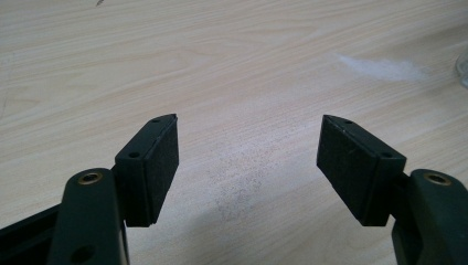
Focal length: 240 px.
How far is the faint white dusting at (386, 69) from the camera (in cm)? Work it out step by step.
Actual span ~ 5.8 cm
Edges: (348, 66), (424, 73)
Span in pixels = sqrt((424 - 348)**2 + (73 - 66)**2) = 76 px
Depth = focal length * actual span / span in pixels = 240 * 5.8 / 76 = 18.3 cm
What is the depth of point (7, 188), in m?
0.137
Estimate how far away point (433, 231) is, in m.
0.053
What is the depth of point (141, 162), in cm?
7.1
